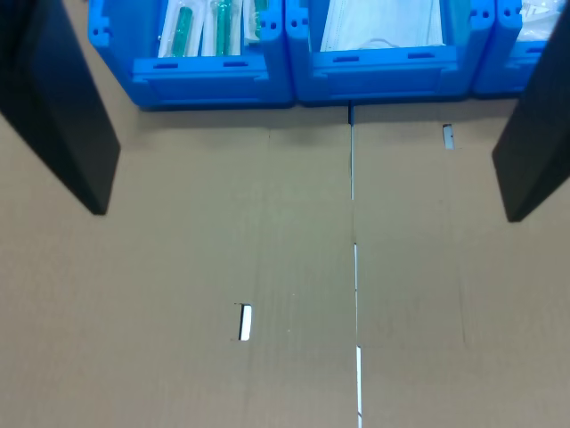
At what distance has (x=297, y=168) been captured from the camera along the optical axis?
0.467 meters

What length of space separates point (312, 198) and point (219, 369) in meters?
0.154

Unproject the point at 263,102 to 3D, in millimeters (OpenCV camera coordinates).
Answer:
(-22, -98, 490)

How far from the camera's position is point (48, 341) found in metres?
0.404

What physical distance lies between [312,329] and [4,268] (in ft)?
0.820

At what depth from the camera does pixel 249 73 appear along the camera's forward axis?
451mm

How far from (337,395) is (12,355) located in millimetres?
235

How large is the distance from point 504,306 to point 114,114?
1.229 feet

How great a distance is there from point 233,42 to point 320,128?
0.115 meters

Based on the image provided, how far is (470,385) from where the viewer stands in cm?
36.2

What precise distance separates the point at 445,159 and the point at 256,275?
0.609 ft

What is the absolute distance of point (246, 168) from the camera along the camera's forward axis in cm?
47.3

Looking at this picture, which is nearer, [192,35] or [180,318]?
[180,318]

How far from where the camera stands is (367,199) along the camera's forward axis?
1.459 feet

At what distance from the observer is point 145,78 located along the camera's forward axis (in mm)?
461

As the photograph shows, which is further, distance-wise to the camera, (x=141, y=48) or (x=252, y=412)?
(x=141, y=48)

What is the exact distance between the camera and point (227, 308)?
405 millimetres

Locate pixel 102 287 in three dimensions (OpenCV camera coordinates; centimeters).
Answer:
(-14.1, 5.7, 42.3)

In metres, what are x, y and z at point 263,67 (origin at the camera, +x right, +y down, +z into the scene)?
(-0.020, -0.119, 0.449)

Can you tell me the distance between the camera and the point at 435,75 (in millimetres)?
450

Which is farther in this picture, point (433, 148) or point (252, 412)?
point (433, 148)
